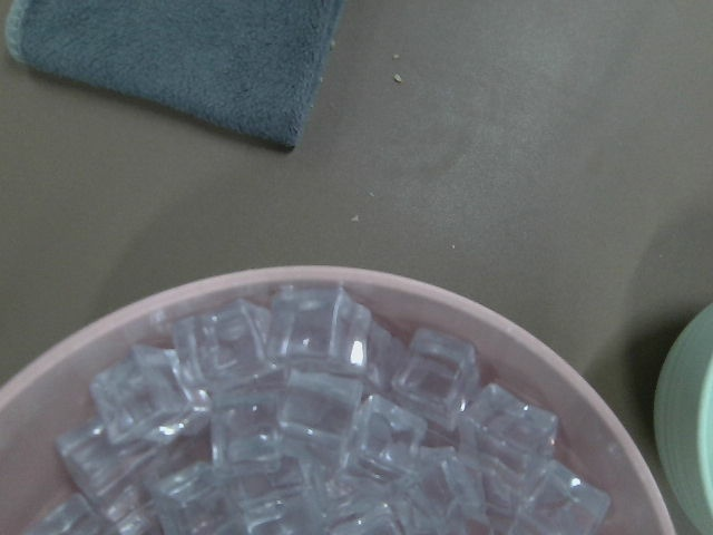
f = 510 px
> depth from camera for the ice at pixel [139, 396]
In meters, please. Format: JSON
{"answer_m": 0.140}
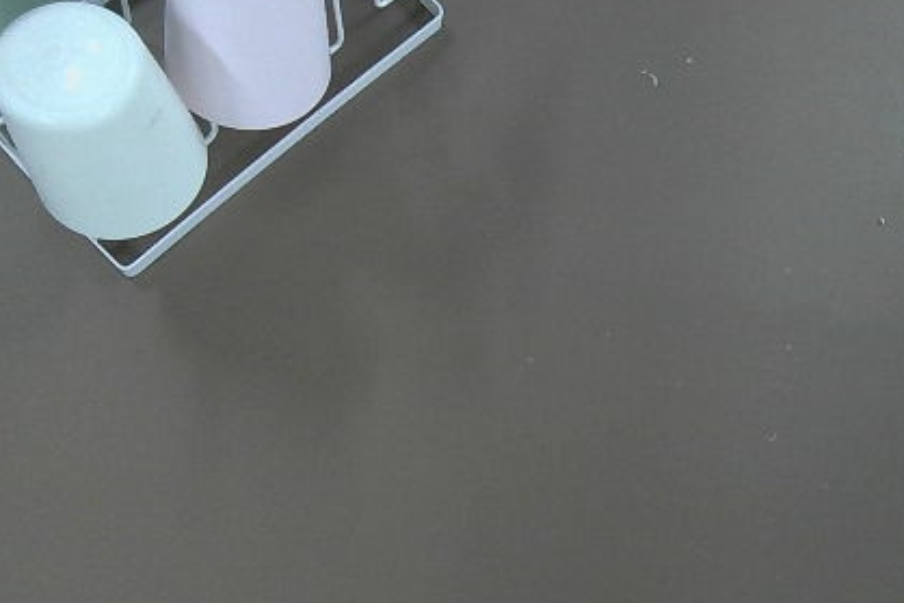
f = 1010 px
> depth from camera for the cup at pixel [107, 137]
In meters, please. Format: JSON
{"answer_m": 0.389}
